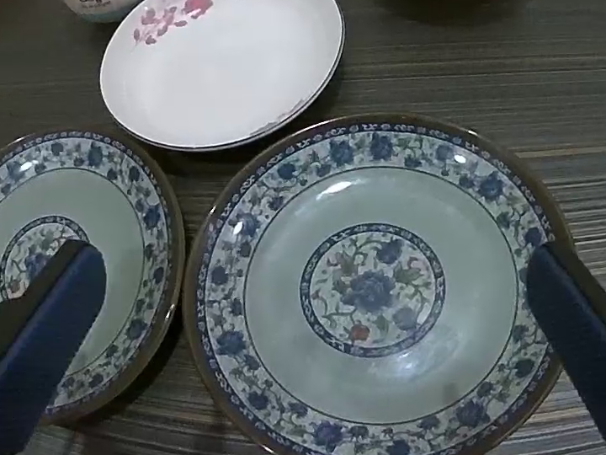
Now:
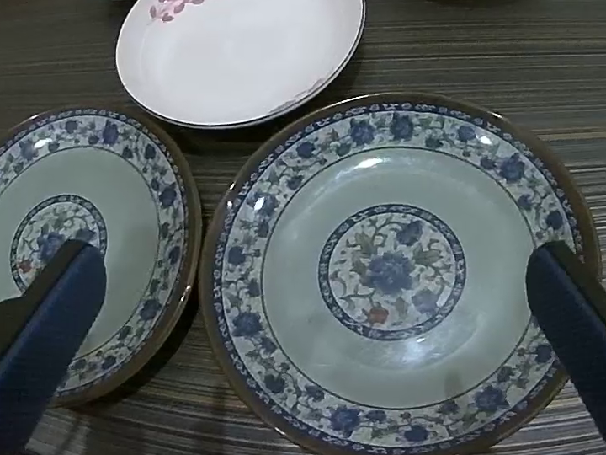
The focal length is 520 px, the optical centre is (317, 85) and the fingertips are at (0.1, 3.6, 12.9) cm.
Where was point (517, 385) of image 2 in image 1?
[497, 399]
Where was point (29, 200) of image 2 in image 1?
[16, 221]
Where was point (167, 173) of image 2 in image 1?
[151, 195]
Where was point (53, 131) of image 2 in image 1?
[39, 153]
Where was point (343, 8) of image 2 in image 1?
[323, 30]
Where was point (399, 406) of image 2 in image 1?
[381, 421]
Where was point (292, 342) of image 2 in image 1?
[275, 360]
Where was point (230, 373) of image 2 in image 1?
[214, 391]
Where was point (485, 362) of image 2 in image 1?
[465, 378]
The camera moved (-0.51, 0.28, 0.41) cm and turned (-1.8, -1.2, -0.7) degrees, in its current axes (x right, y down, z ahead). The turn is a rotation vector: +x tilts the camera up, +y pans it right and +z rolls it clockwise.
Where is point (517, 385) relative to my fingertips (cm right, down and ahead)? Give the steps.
Same point in image 1: (497, 399)
Lens distortion: too large to triangulate
Estimated depth ~ 19.2 cm
Right of the camera ~ 8.9 cm
Down from the camera ~ 13.4 cm
From the fingertips = (right, down, depth) - fingertips = (8.9, 13.4, 19.2) - (0.1, 3.6, 12.9) = (8.8, 9.8, 6.3) cm
Is that point where the fingertips would close? no
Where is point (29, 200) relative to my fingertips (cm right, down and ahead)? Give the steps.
Same point in image 1: (16, 221)
Lens distortion: too large to triangulate
Estimated depth ~ 29.4 cm
Right of the camera ~ -18.7 cm
Down from the camera ~ 7.5 cm
From the fingertips = (right, down, depth) - fingertips = (-18.7, 7.5, 29.4) - (0.1, 3.6, 12.9) = (-18.8, 3.9, 16.5) cm
Is that point where the fingertips would close? no
